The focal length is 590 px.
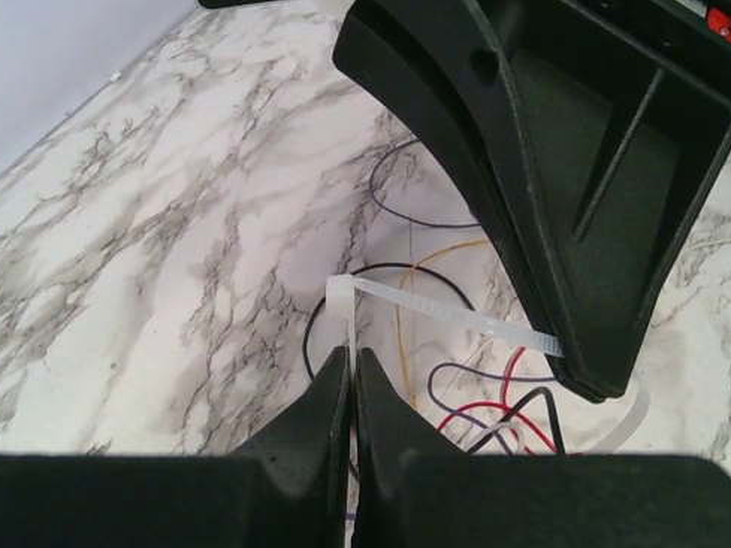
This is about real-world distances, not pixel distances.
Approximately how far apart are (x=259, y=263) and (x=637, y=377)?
25.0 cm

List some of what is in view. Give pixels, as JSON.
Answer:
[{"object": "zip tie", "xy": [452, 318]}]

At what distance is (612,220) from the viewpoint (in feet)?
0.47

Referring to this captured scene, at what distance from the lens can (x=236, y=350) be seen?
1.207 feet

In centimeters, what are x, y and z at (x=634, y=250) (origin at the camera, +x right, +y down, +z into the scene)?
(6.5, -0.6, 14.1)

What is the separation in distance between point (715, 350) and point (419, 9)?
0.25m

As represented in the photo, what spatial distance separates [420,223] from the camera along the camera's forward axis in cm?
40.1

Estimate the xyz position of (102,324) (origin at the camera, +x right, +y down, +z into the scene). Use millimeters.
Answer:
(-185, 36, 408)

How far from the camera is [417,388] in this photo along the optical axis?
0.32 meters

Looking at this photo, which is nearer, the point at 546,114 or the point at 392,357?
the point at 546,114

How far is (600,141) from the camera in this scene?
0.15m

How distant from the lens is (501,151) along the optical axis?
14.2cm

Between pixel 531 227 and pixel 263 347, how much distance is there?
256mm

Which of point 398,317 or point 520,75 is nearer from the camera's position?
point 520,75

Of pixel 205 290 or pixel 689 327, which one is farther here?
pixel 205 290

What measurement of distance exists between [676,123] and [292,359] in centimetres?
25.6

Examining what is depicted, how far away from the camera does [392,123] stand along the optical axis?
483mm

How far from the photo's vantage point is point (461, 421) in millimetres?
307
